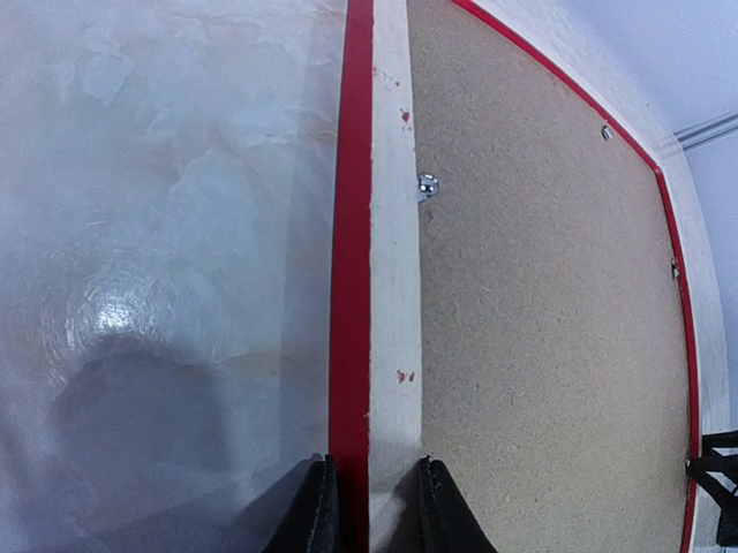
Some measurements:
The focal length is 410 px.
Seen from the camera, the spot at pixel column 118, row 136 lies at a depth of 8 cm.
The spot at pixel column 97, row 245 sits 8 cm from the camera.
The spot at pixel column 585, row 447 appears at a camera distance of 15 cm.
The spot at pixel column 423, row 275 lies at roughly 12 cm from the camera.
